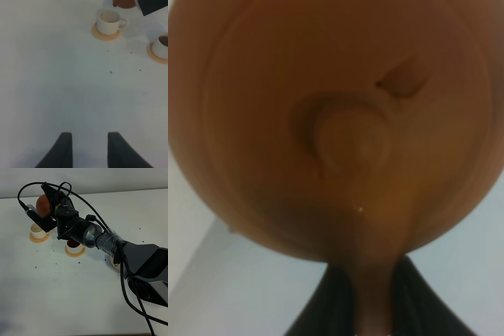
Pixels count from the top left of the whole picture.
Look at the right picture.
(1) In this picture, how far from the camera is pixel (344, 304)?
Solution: 93 mm
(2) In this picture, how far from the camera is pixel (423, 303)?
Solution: 89 mm
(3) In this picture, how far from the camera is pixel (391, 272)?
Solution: 105 mm
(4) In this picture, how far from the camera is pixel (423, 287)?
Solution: 97 mm
